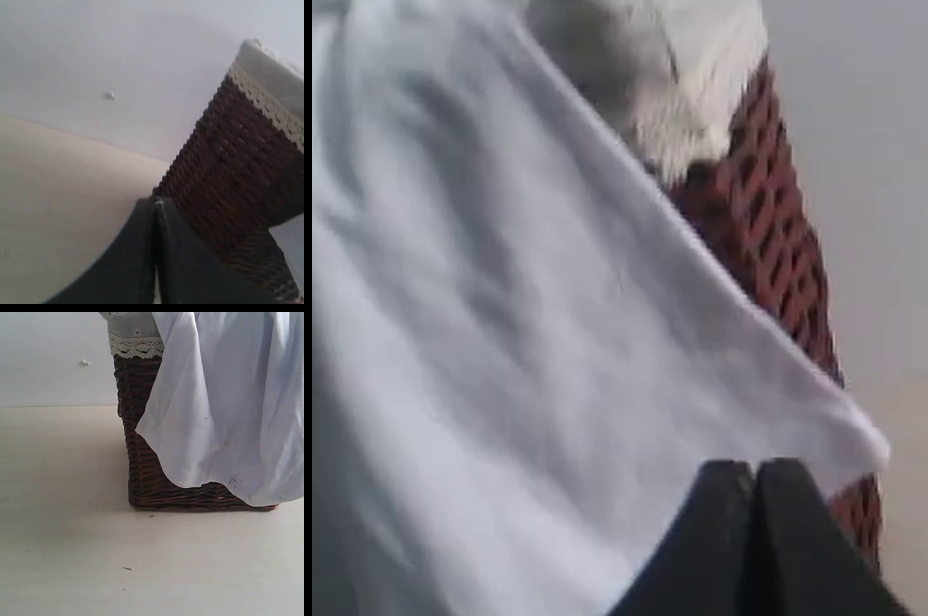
**Question:** Report fingertip-to-draped T-shirt at (x=437, y=310) range. (in mm) No need to be exact.
**Answer:** 128

